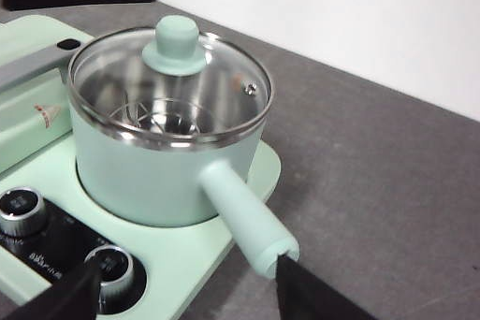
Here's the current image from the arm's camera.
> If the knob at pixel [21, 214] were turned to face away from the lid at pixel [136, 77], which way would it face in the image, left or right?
left
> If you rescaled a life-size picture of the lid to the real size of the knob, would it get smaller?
yes
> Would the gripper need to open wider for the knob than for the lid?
no
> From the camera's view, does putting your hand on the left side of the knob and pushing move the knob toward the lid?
yes
